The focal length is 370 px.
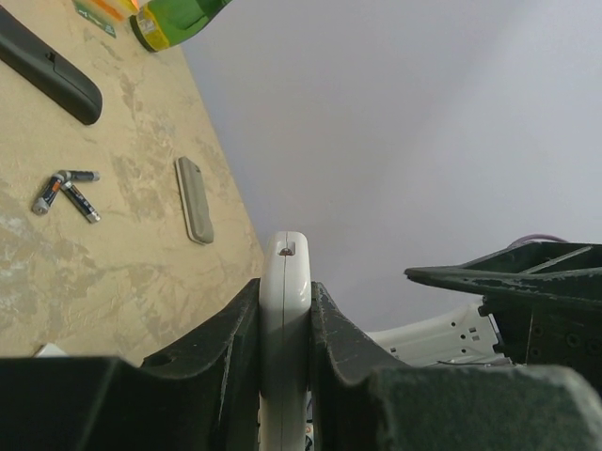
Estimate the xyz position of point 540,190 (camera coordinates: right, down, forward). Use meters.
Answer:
(0.476, -0.078, 0.741)

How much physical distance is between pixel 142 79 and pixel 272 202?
1.192ft

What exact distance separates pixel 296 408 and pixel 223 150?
0.75 meters

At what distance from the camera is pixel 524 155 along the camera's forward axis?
0.73m

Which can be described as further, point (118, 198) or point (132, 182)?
point (132, 182)

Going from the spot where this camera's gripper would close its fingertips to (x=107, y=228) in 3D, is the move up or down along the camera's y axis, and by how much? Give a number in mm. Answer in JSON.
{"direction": "up", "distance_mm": 24}

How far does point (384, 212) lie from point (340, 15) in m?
0.41

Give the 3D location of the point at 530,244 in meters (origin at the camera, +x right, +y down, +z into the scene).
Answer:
(0.103, 0.008, 0.167)

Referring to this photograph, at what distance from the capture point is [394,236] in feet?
2.61

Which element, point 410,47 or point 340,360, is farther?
point 410,47

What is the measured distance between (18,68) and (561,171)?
867mm

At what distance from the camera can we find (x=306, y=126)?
30.72 inches

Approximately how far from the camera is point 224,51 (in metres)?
0.78

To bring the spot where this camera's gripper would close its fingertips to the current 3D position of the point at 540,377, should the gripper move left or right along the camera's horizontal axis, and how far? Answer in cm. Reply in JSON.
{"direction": "right", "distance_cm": 2.9}

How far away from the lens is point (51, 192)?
294 mm

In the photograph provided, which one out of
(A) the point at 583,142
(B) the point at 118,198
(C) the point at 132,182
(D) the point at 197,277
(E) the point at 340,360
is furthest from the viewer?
(A) the point at 583,142

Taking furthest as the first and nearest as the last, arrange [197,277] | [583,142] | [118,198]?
[583,142]
[197,277]
[118,198]

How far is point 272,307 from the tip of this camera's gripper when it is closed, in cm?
3.5

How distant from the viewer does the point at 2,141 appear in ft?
0.91

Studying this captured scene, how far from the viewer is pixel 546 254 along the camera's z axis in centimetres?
16.4

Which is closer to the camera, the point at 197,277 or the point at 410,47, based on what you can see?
the point at 197,277

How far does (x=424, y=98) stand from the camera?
74.3cm

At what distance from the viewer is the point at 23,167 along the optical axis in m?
0.29

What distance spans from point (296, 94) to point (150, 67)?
30.3 centimetres

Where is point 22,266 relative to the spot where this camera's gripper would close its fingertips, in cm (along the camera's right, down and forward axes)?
(-19.4, 0.3, 10.9)

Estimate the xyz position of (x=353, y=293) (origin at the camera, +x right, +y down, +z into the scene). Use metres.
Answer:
(0.104, 0.147, 0.826)
